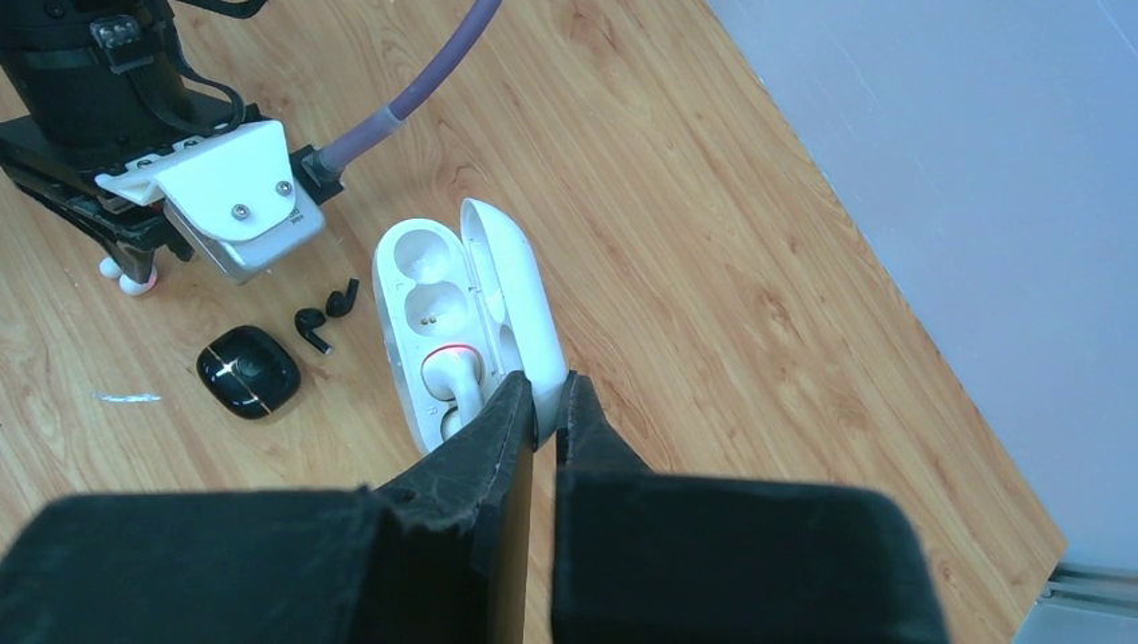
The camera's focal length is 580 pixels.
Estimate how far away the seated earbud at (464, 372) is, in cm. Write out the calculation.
Real span: about 1.4 cm
Edge pixels: (439, 399), (479, 358)
Span in the image = sqrt((479 - 439)^2 + (399 - 358)^2) = 57 px
Distance = focal length * real span / span in the image = 580 * 1.4 / 57 = 14.2 cm
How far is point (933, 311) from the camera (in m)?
0.56
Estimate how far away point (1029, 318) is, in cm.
49.5
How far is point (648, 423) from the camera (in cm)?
43.9
